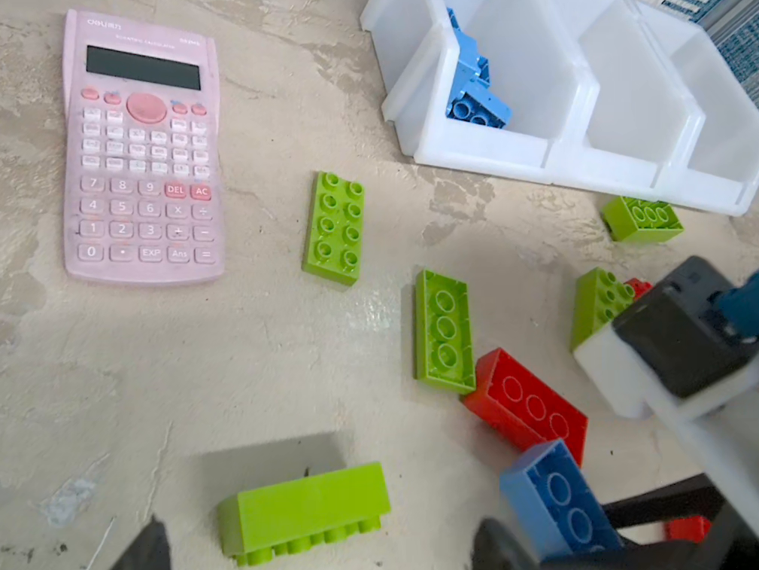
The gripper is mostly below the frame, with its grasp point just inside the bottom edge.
| end effector tip to the pink calculator @ x=141, y=74 distance (cm) | 25.6 |
| L/R offset from the jaws to the blue lego @ x=541, y=485 (cm) | right 10.7 |
| the red lego @ x=511, y=397 side relative to gripper (left/right) | right |
| camera depth of the blue lego @ x=541, y=485 (cm) | 23.8 |
